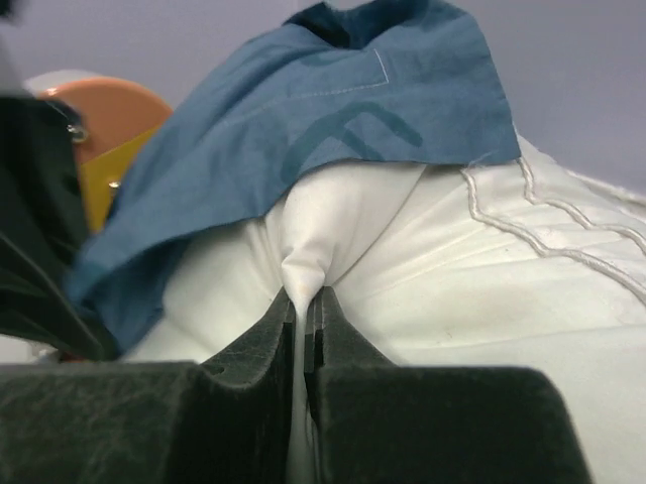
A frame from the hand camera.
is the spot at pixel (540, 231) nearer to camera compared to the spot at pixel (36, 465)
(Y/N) N
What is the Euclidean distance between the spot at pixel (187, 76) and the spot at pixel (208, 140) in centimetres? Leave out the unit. 64.5
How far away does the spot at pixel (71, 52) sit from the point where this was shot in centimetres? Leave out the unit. 60.5
